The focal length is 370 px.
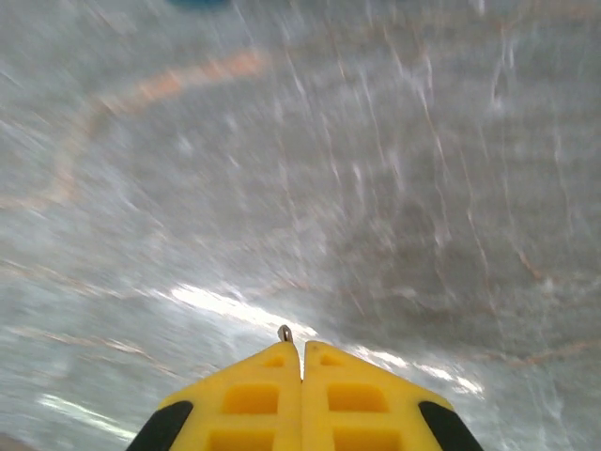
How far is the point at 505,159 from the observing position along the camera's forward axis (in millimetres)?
115

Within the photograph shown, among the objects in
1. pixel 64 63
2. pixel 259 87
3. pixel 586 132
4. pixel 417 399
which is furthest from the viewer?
pixel 64 63

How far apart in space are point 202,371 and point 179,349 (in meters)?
0.013

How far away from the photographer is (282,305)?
0.138 meters

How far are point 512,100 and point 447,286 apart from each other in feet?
0.205

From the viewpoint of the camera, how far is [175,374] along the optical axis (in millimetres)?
152

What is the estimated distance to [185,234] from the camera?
14.6 centimetres

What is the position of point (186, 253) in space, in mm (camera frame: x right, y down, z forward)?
(-47, 12, 147)

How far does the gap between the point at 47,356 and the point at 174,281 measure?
7.9 centimetres

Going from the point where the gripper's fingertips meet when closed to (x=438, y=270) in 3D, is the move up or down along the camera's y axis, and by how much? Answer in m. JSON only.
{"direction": "up", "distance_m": 0.019}

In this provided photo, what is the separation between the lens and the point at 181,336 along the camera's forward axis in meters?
0.150

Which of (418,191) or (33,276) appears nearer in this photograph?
(418,191)

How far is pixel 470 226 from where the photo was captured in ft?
0.392

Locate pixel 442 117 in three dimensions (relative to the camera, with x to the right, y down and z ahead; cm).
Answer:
(4.5, -3.4, 11.9)

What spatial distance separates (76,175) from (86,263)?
0.039 metres

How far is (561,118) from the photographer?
11.1 cm

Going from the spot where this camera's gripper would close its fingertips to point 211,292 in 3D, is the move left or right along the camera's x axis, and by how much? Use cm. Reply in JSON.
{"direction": "left", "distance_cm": 3.7}

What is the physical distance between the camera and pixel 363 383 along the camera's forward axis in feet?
0.235

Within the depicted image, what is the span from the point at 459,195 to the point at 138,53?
13.4 centimetres

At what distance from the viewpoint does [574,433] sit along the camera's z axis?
4.57 inches

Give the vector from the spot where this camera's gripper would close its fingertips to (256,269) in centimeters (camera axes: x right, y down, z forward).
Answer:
(-1.8, -1.7, 4.6)

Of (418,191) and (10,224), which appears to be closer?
(418,191)

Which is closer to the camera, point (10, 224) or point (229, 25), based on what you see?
point (229, 25)

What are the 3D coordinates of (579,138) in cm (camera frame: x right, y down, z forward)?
(8.3, -2.5, 11.0)

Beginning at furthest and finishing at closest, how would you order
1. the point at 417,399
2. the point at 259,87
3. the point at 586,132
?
the point at 259,87 > the point at 586,132 > the point at 417,399

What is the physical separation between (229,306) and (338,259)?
0.048 meters

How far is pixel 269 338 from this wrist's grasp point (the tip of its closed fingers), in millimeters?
50
